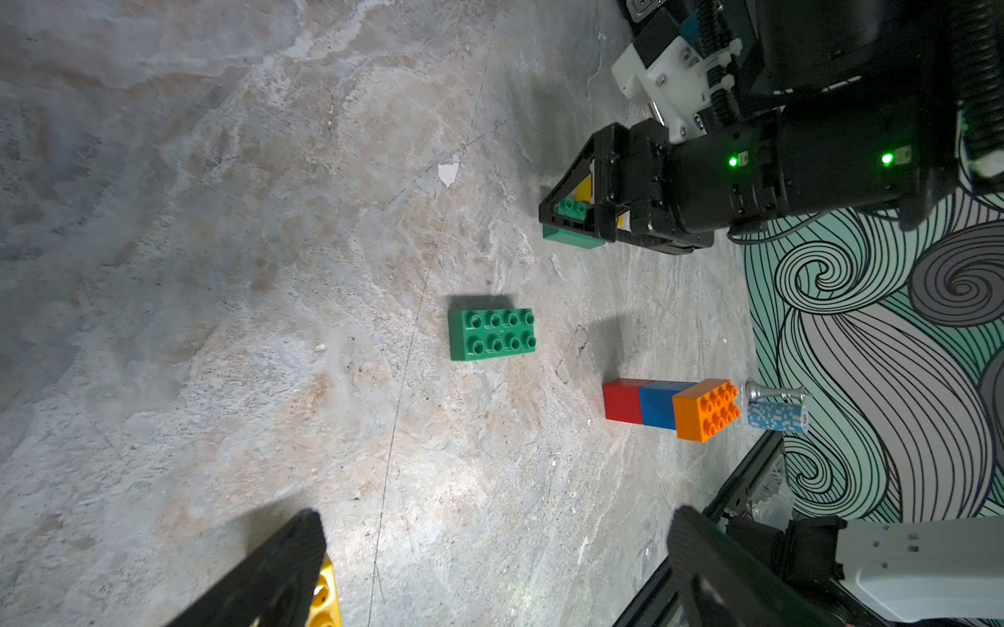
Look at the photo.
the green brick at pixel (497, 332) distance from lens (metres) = 0.250
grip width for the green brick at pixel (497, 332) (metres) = 0.030
